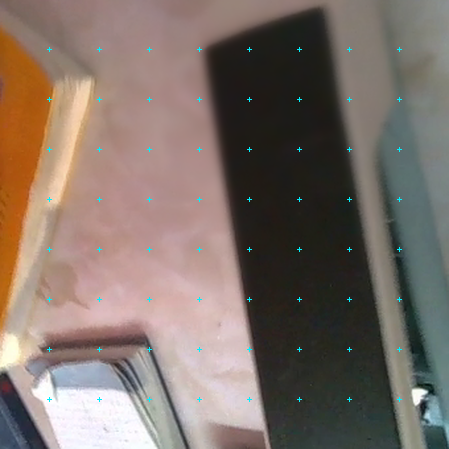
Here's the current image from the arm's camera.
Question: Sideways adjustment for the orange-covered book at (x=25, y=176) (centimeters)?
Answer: 9.8 to the left

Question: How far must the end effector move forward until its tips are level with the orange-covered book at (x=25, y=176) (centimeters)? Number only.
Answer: 15.1

